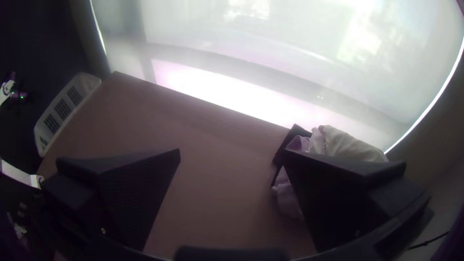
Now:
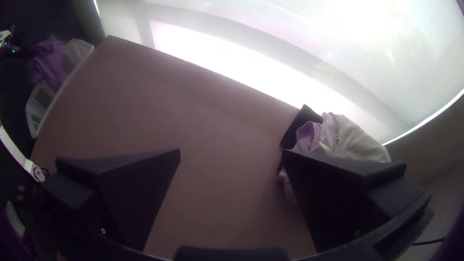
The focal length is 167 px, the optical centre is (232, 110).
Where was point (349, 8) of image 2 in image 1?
[320, 26]
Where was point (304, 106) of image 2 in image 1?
[295, 125]
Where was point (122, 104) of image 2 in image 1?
[126, 130]
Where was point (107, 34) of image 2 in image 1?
[112, 70]
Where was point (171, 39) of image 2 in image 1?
[171, 75]
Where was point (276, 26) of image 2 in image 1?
[260, 55]
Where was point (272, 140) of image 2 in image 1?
[265, 159]
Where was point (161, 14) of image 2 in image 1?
[161, 52]
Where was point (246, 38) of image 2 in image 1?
[236, 70]
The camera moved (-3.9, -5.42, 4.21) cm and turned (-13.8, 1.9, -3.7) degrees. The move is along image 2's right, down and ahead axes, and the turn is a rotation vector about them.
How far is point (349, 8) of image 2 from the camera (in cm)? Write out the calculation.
Match in image 1: (320, 26)
Lens distortion: too large to triangulate
Depth by eye ≈ 28.8 cm
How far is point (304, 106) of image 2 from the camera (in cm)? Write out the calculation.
Match in image 1: (295, 125)
Lens distortion: too large to triangulate
Depth by eye ≈ 52.0 cm
